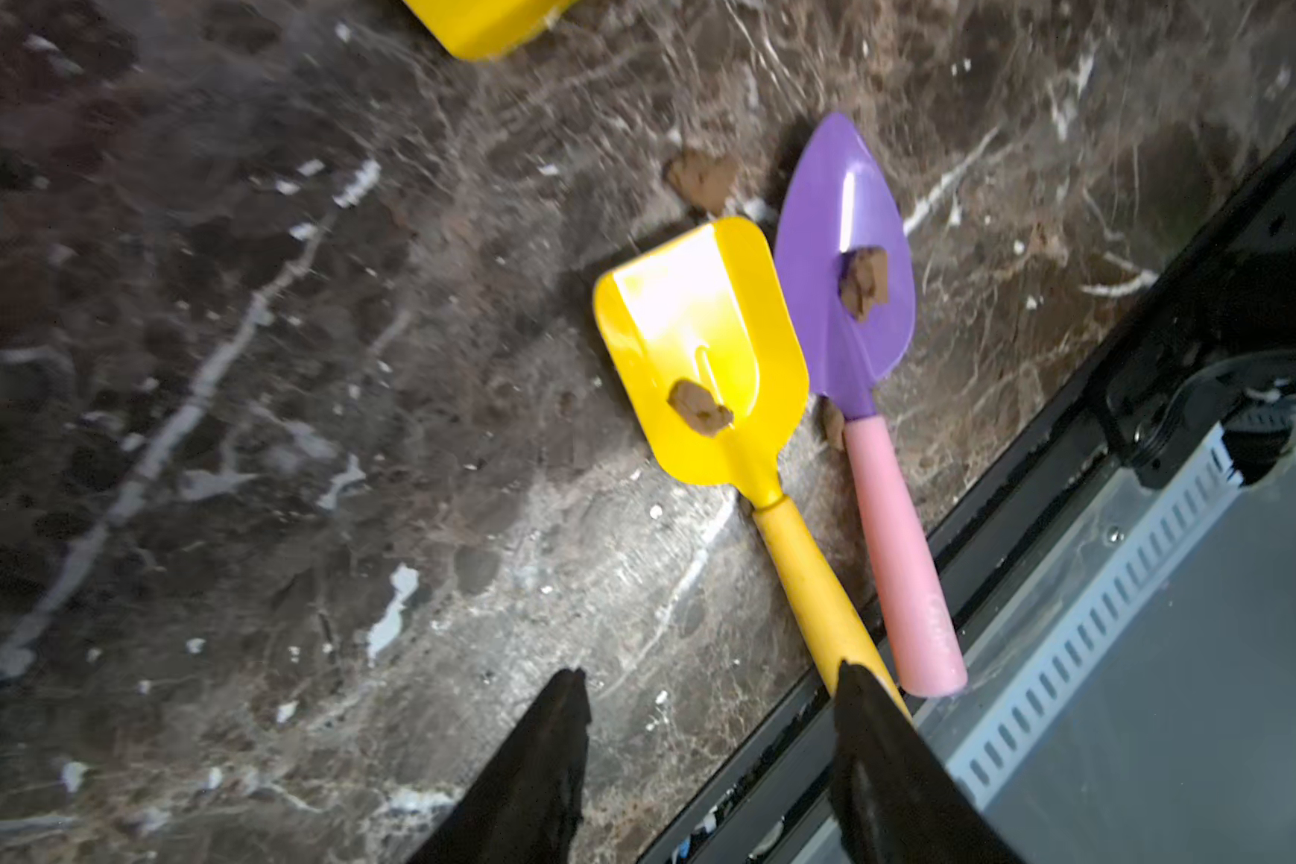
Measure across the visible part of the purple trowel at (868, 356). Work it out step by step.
Actual span ~ 20.5 cm
Opposite edges: (811, 139), (958, 691)
Span in pixels = sqrt((958 - 811)**2 + (691 - 139)**2) = 571 px
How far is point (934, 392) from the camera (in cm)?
23.6
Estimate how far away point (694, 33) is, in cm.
19.3
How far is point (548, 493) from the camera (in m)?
0.19
